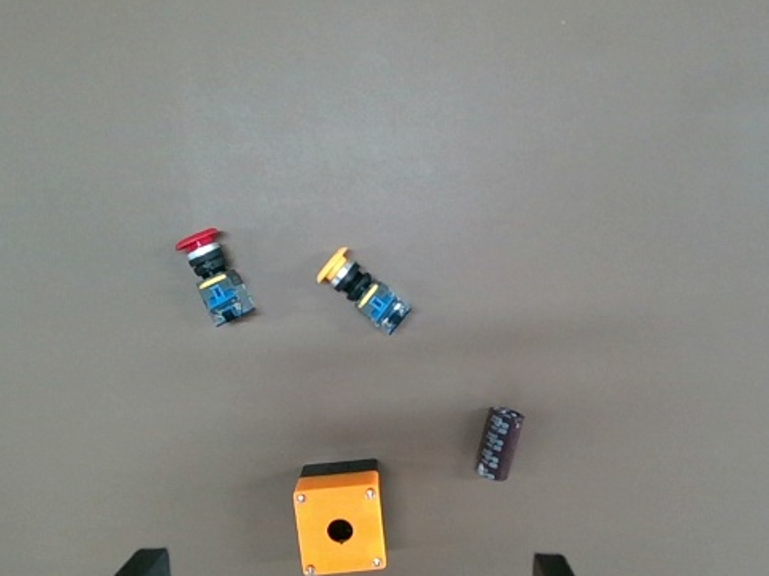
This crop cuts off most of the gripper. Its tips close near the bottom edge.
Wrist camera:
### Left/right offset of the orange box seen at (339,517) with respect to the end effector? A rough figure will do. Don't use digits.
Left thirty-six millimetres.

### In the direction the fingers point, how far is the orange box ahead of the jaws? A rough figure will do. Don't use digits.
Three hundred forty-one millimetres.

